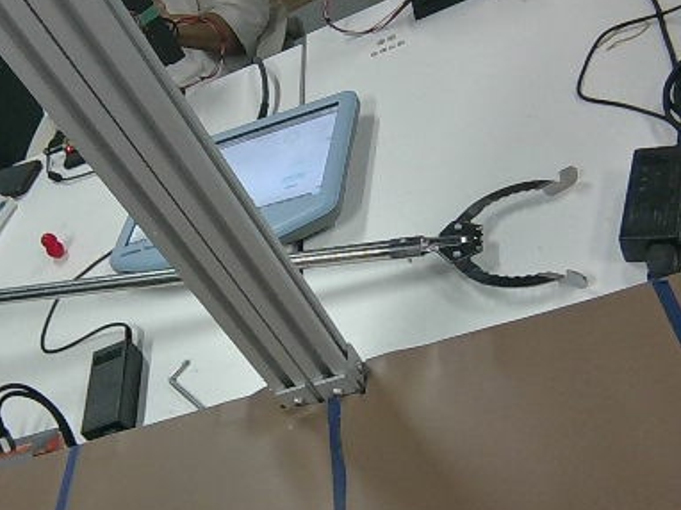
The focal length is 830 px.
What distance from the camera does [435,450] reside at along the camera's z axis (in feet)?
1.793

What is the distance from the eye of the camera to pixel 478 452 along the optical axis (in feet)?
1.751

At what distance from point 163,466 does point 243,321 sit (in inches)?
6.51

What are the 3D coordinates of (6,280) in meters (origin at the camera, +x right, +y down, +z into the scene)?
(-0.439, 0.034, 1.064)

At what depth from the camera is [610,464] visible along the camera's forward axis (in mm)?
494

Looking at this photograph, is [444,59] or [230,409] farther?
[444,59]

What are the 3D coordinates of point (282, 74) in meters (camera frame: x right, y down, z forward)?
(-0.080, -0.249, 1.145)

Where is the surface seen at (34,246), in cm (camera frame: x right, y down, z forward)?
(-41.3, -1.1, 109.7)

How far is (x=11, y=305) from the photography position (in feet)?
3.356

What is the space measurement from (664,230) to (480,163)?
0.758ft

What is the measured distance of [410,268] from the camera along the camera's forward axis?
781 mm

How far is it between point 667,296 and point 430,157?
0.371 meters

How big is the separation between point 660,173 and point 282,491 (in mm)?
398

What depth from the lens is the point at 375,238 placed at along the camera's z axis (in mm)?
832

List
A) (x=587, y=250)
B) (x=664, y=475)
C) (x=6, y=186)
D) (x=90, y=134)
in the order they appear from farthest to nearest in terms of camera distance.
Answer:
(x=6, y=186) → (x=587, y=250) → (x=664, y=475) → (x=90, y=134)

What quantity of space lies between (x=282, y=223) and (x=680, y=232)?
1.240ft

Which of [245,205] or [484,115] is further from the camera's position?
[484,115]

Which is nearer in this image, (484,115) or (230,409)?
(230,409)

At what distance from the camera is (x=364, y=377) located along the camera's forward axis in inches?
23.84

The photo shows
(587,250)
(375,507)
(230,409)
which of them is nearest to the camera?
(375,507)

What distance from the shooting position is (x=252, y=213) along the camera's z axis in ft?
1.648

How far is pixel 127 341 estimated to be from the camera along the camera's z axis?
2.758 feet

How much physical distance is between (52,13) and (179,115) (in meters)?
0.083
